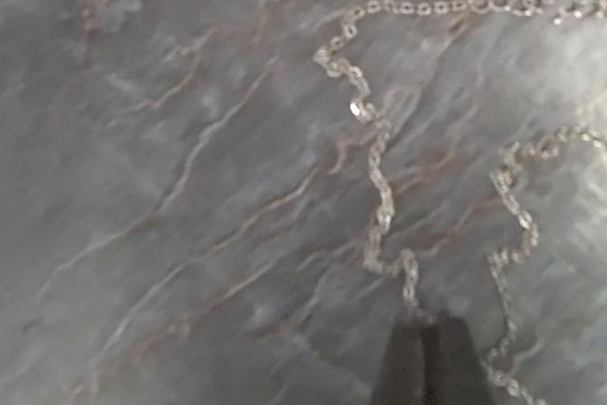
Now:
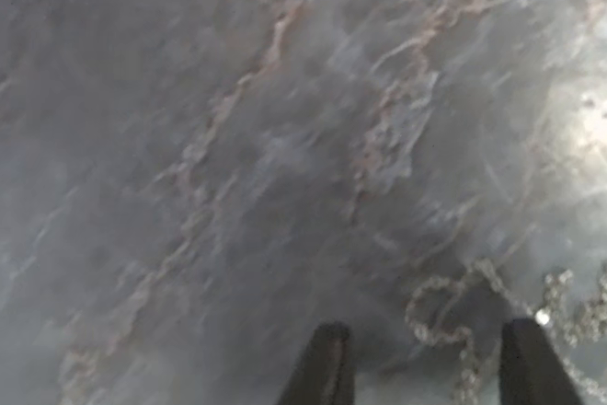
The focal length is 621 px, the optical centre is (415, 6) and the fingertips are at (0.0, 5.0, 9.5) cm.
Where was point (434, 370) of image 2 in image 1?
[188, 226]
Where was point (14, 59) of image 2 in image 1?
out of view
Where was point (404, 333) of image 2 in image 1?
[151, 185]
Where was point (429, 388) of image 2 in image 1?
[185, 247]
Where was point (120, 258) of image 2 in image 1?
out of view
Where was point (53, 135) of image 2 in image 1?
out of view
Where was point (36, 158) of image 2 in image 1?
out of view
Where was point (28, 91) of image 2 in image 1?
out of view
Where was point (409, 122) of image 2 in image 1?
out of view
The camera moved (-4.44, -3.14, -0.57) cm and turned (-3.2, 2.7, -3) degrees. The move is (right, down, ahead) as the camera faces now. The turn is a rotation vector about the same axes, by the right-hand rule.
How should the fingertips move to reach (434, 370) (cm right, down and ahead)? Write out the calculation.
In image 1: (188, 226)
Lens distortion: small
Without the rotation = (188, 226) rotated by (3.2, -2.7, 3) degrees = (148, 179)
Disparity in x = 148 - 434 = -286 px
Pixels from centre = 148 - 415 = -267 px
Depth = (focal length · move right - pixels from centre · move ahead) / disparity = (621 · (-4.44) - (-267) · (-0.57)) / (-286) = (-2757.24 - 152.19) / (-286) = -2909.43 / (-286) = 10.2 cm
Right of the camera ≈ 0.3 cm
Down from the camera ≈ 5.6 cm
Offset = (right, down, depth) - fingertips = (0.3, 5.6, 10.2) - (0.0, 5.0, 9.5) = (0.3, 0.6, 0.7) cm
Would the fingertips close on that exact spot? yes
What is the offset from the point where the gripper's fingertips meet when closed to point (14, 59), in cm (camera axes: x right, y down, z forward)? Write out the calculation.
In image 1: out of view, so can't triangulate
Estimated depth ≈ 9.2 cm
Right of the camera = (x - centre x) · depth / focal length = (14 - 415) · 9.2 / 621 = -5.9 cm
Down from the camera = (y - centre y) · depth / focal length = (59 - 6) · 9.2 / 621 = 0.8 cm
Offset = (right, down, depth) - fingertips = (-5.9, 0.8, 9.2) - (0.0, 5.0, 9.5) = (-5.9, -4.2, -0.3) cm
Would the fingertips close on that exact spot? no
